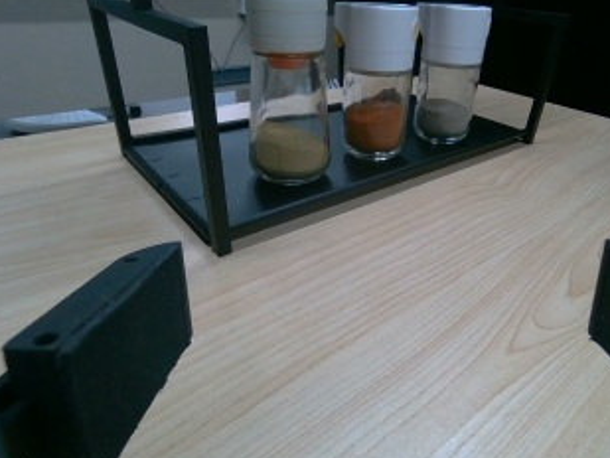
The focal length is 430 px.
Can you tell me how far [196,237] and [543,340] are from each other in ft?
0.814

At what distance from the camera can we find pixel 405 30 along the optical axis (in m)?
0.369

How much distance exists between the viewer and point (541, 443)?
0.185 metres

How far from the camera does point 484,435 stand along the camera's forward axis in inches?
7.49

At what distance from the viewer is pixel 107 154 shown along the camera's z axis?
0.461 m

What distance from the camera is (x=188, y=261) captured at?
30.8cm

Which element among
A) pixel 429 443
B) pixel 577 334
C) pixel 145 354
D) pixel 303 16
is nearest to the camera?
pixel 145 354

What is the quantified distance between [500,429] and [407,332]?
0.233 feet

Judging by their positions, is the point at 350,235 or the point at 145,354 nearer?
the point at 145,354

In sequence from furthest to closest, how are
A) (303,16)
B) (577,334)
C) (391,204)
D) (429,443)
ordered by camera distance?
1. (391,204)
2. (303,16)
3. (577,334)
4. (429,443)

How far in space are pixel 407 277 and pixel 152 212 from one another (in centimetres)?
21.4

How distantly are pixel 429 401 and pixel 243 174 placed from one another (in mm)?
264

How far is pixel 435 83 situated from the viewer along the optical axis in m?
0.442

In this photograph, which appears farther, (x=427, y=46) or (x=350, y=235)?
(x=427, y=46)

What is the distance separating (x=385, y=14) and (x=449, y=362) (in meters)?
0.287

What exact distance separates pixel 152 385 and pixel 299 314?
18.3 cm

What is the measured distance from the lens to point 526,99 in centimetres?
70.8

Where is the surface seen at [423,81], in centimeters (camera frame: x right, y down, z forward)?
(12.8, -15.9, 45.4)

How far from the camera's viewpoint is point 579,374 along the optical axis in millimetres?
216

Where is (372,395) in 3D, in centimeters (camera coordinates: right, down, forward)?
(3.4, 8.3, 21.1)

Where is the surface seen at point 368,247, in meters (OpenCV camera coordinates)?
(0.048, 0.014, 0.321)

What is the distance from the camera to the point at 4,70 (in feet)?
4.493

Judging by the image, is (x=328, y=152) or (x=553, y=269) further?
(x=328, y=152)
